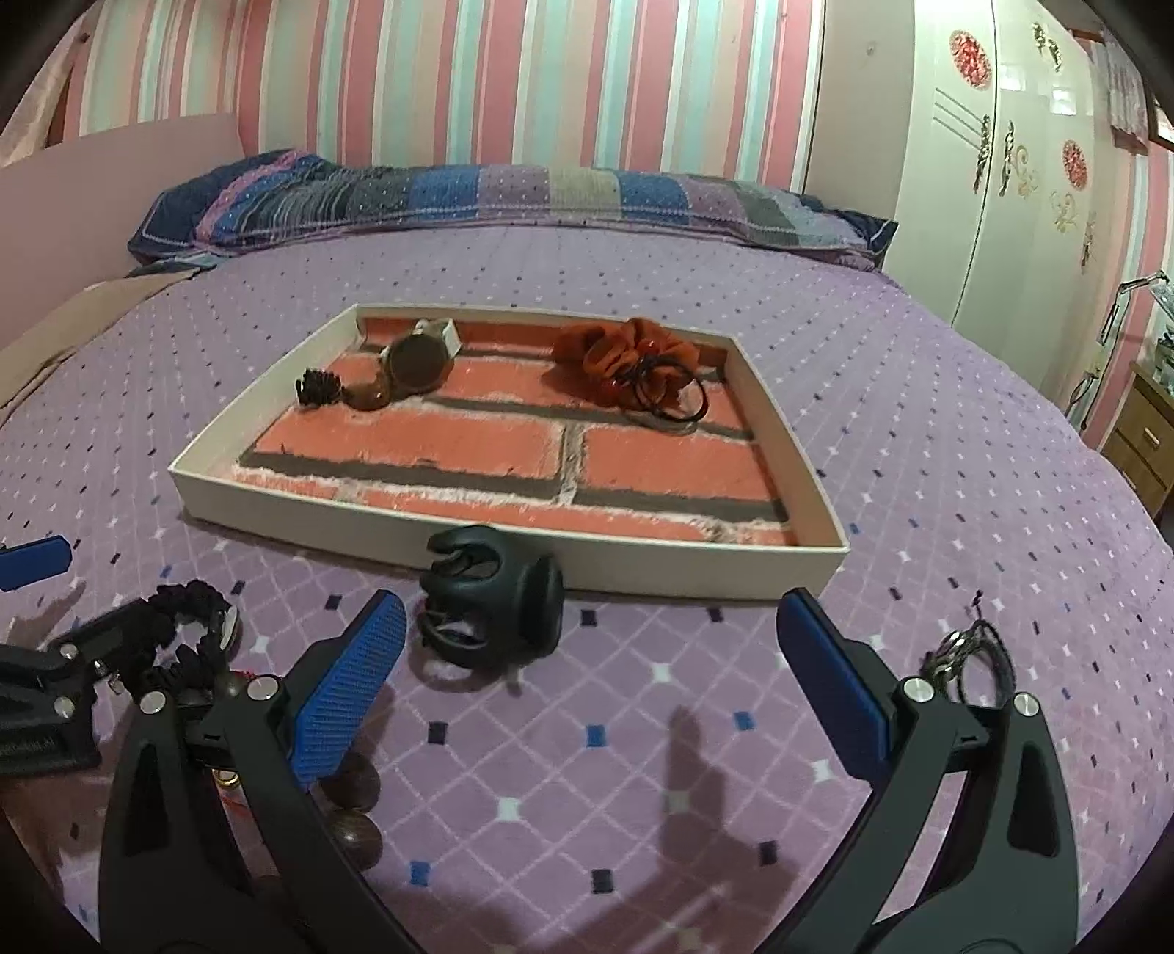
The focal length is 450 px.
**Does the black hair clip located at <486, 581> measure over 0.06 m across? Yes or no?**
No

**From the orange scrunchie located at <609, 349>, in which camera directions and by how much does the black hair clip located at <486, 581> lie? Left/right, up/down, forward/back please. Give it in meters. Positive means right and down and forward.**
-0.047, +0.114, -0.157

